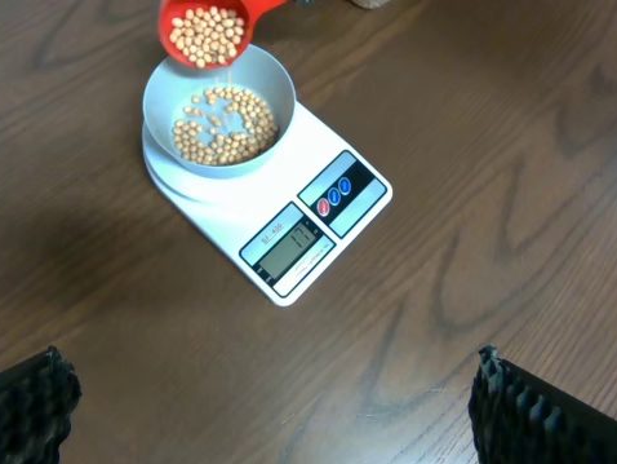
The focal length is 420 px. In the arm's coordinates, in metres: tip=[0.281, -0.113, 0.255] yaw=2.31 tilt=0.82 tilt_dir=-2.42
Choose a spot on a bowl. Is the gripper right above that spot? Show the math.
Bowl: at (254, 73)
Spot straight below the gripper: (267, 387)
Gap right in the image ≈ -0.016 m
Gap up in the image ≈ 0.254 m
Image right, in the arm's axes = (cos(yaw), sin(yaw)) = (cos(2.31), sin(2.31)) = (-0.674, 0.739)
Image up, in the arm's axes = (-sin(yaw), cos(yaw)) = (-0.739, -0.674)
Move = gap right × image right + gap up × image up = -0.016 × (-0.674, 0.739) + 0.254 × (-0.739, -0.674) = (-0.177, -0.183) m
Goal = tip + move = (0.281, -0.113) + (-0.177, -0.183) = (0.104, -0.296) m
Distance to move = √((-0.177)² + (-0.183)²) = 0.255 m
Lined up (within 0.02 m)? 0.255 ≥ 0.02, so no
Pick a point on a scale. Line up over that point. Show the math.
Scale: at (283, 213)
Spot straight below the gripper: (267, 387)
Gap right in the image ≈ 0.011 m
Gap up in the image ≈ 0.143 m
Image right, in the arm's axes = (cos(yaw), sin(yaw)) = (cos(2.31), sin(2.31)) = (-0.674, 0.739)
Image up, in the arm's axes = (-sin(yaw), cos(yaw)) = (-0.739, -0.674)
Move = gap right × image right + gap up × image up = 0.011 × (-0.674, 0.739) + 0.143 × (-0.739, -0.674) = (-0.113, -0.088) m
Goal = tip + move = (0.281, -0.113) + (-0.113, -0.088) = (0.168, -0.201) m
Distance to move = √((-0.113)² + (-0.088)²) = 0.143 m
Lined up before moving (within 0.02 m)? 0.143 ≥ 0.02, so no
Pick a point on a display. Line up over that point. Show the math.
Display: at (301, 238)
Spot straight below the gripper: (267, 387)
Gap right in the image ≈ 0.027 m
Gap up in the image ≈ 0.122 m
Image right, in the arm's axes = (cos(yaw), sin(yaw)) = (cos(2.31), sin(2.31)) = (-0.674, 0.739)
Image up, in the arm's axes = (-sin(yaw), cos(yaw)) = (-0.739, -0.674)
Move = gap right × image right + gap up × image up = 0.027 × (-0.674, 0.739) + 0.122 × (-0.739, -0.674) = (-0.108, -0.062) m
Goal = tip + move = (0.281, -0.113) + (-0.108, -0.062) = (0.173, -0.175) m
Distance to move = √((-0.108)² + (-0.062)²) = 0.125 m
Lined up before moving (within 0.02 m)? 0.125 ≥ 0.02, so no
